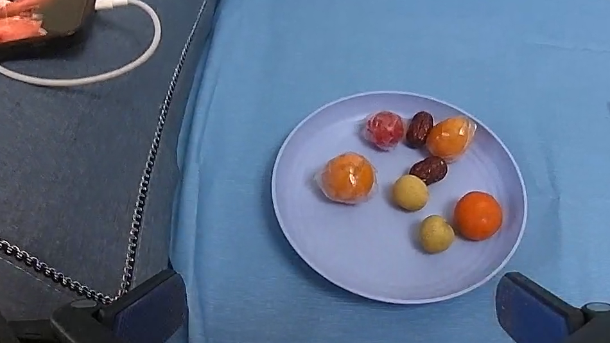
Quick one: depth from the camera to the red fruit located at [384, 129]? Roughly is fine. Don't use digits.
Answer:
Fifteen inches
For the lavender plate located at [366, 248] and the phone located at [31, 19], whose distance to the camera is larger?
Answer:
The lavender plate
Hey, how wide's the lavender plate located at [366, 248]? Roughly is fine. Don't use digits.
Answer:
Eight inches
